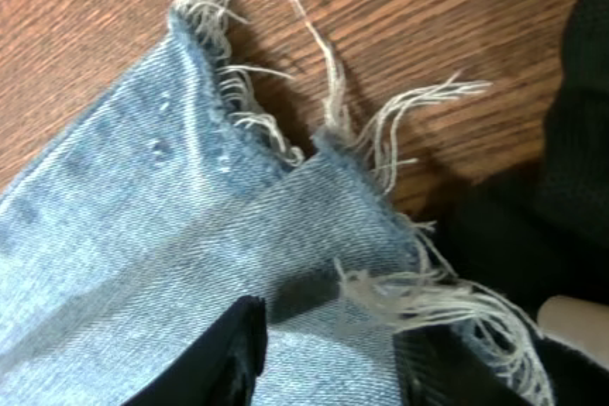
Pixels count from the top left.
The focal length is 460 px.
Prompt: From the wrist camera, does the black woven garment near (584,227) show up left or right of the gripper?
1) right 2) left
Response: 1)

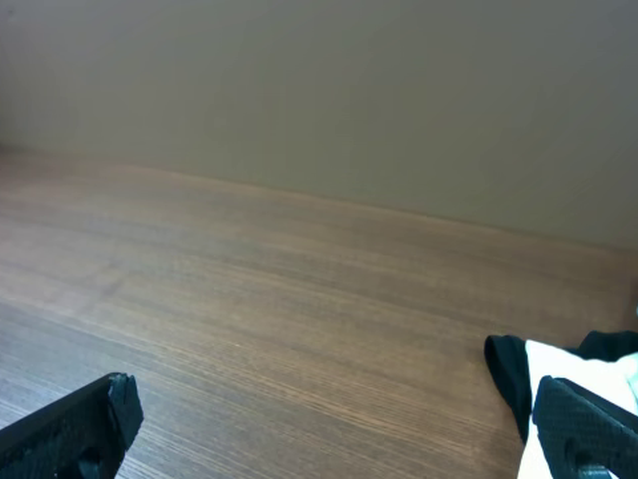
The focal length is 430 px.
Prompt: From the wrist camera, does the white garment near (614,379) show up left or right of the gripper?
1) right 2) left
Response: 1)

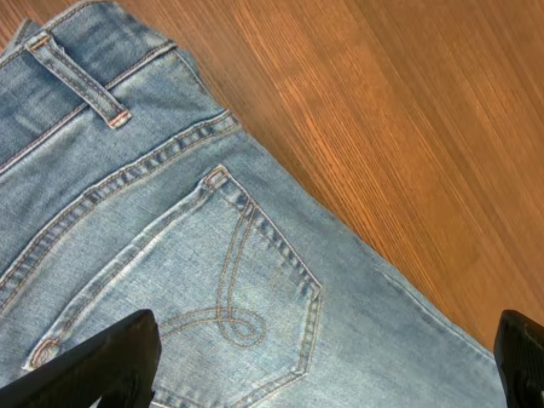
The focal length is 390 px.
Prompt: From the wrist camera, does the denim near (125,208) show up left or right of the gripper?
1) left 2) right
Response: 1)

